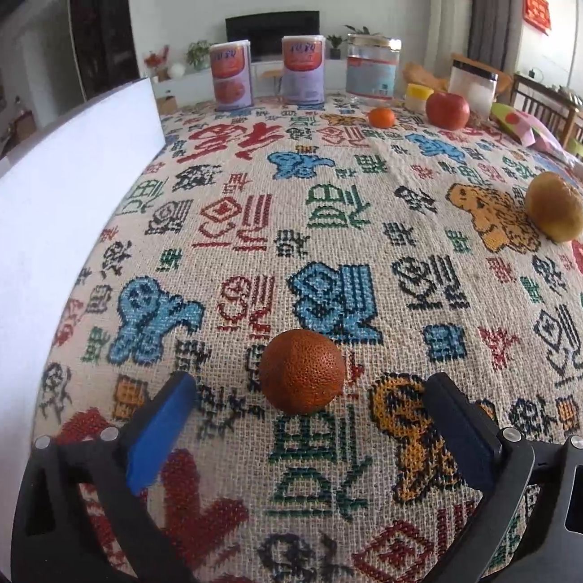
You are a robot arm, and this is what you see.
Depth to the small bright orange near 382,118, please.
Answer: 28.4 centimetres
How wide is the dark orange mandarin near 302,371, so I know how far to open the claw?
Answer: 3.2 centimetres
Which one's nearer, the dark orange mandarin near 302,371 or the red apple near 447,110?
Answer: the dark orange mandarin
